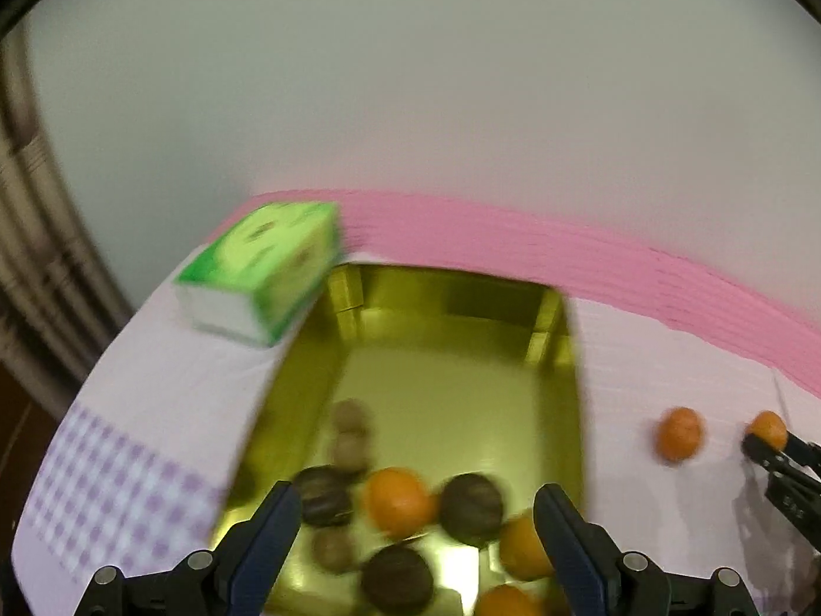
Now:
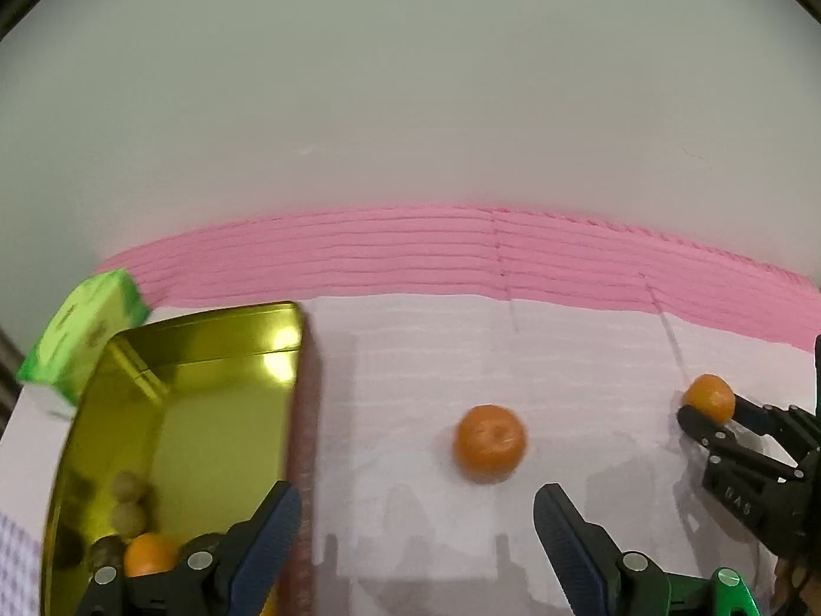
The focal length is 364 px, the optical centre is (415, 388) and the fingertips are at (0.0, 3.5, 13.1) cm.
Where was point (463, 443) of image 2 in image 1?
[666, 433]
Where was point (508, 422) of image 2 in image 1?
[696, 423]
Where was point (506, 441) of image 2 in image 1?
[694, 437]
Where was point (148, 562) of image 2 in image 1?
[402, 495]
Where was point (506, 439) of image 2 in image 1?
[694, 436]
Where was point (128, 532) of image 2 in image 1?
[353, 464]
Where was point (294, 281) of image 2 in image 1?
[505, 266]
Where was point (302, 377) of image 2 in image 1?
[570, 358]
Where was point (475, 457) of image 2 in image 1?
[673, 444]
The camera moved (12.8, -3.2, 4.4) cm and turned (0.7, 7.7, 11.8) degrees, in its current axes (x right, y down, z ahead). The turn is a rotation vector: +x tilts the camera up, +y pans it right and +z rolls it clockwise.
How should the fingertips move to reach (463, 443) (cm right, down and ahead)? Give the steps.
In image 1: (666, 433)
Lens distortion: too large to triangulate
Depth ≈ 18.9 cm
Right of the camera = (x - centre x) * depth / focal length = (463 - 415) * 18.9 / 364 = 2.5 cm
Down from the camera = (y - centre y) * depth / focal length = (443 - 388) * 18.9 / 364 = 2.9 cm
Offset = (right, down, depth) - fingertips = (2.5, 2.9, 18.9) - (0.0, 3.5, 13.1) = (2.5, -0.6, 5.8) cm
Between the fingers? no
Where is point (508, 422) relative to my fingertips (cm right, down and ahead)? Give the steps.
In image 1: (696, 423)
Lens distortion: too large to triangulate
Depth ≈ 19.1 cm
Right of the camera ≈ 5.0 cm
Down from the camera ≈ 1.9 cm
Offset = (right, down, depth) - fingertips = (5.0, 1.9, 19.1) - (0.0, 3.5, 13.1) = (5.0, -1.6, 6.0) cm
Between the fingers? no
